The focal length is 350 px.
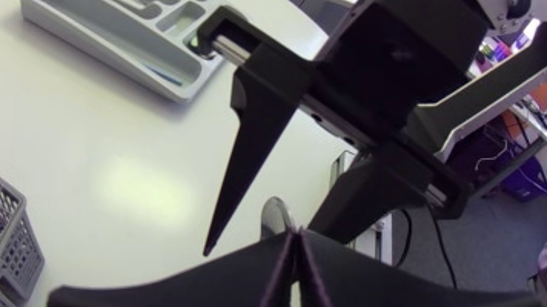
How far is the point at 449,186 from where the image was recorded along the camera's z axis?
0.535ft

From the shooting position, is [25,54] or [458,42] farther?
[25,54]

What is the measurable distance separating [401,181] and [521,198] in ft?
9.629

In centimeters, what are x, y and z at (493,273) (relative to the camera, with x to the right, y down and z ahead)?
(125.3, 70.2, 162.3)

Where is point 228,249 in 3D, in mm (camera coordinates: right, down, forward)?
(-50, 105, 371)

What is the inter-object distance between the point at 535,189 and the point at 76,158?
296.3cm

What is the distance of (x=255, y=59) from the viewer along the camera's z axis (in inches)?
5.78

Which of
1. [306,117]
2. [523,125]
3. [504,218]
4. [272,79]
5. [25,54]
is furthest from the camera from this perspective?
[504,218]

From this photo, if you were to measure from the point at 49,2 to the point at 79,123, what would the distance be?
0.277m

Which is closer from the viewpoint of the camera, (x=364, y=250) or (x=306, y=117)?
(x=364, y=250)

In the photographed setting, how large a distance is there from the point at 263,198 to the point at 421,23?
35.2 centimetres

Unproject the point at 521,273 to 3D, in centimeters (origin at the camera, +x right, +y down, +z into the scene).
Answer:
(159.4, 79.6, 174.2)

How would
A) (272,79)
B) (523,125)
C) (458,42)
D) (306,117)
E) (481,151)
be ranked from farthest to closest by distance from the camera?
(523,125), (481,151), (306,117), (272,79), (458,42)

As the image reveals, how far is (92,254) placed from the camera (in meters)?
0.302

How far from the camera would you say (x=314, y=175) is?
49.7cm

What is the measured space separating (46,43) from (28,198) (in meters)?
0.258

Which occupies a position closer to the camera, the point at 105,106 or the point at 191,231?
the point at 191,231

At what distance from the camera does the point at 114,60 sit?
0.435 metres

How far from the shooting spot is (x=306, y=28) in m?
0.777

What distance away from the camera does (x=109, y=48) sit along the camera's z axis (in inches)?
16.15

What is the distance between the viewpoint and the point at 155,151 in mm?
407

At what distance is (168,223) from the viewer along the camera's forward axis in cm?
35.9

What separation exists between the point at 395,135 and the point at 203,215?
0.279 meters
